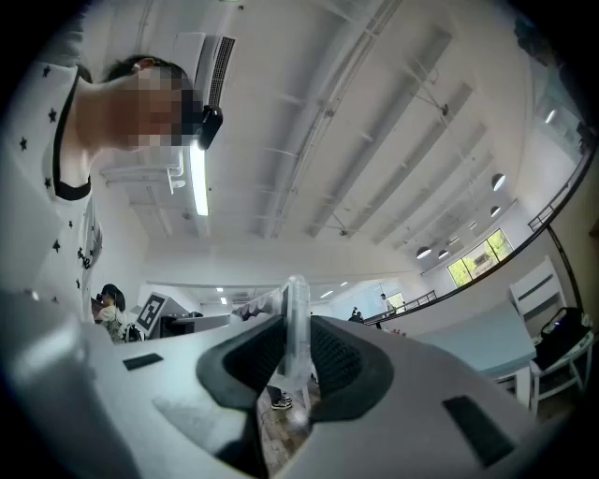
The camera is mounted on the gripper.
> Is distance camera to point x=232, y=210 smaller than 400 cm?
yes
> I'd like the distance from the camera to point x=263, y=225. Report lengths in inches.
Close to 125.9 in.
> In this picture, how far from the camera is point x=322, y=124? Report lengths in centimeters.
Depth: 163.9 cm.
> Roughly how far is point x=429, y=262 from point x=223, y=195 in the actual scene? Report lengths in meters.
8.530 m
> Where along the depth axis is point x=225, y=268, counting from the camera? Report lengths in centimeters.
It's roughly 267.7 cm from the lens.
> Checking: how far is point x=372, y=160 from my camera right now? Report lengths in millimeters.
I'd estimate 2275 mm.
